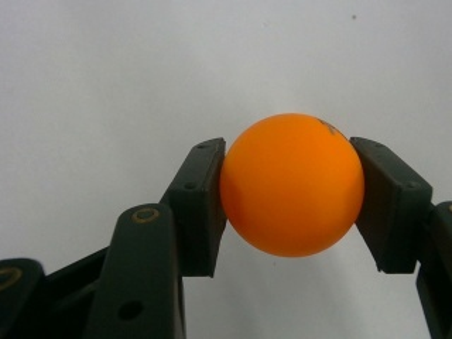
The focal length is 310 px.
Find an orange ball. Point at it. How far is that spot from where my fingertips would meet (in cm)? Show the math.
Where the fingertips would meet: at (289, 187), depth: about 11.2 cm
Orange ball: at (293, 182), depth: about 8.4 cm
Ahead = object depth - fingertip depth = 8.4 - 11.2 = -2.8 cm
Right of the fingertips: about -0.1 cm
Down from the fingertips: about -0.3 cm
Straight-line distance = sqrt(ahead^2 + right^2 + down^2) = sqrt((-2.8)^2 + (-0.1)^2 + (-0.3)^2) = 2.8 cm
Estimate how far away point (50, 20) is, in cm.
18.5
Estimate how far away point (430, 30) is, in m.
0.17
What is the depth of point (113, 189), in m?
0.18
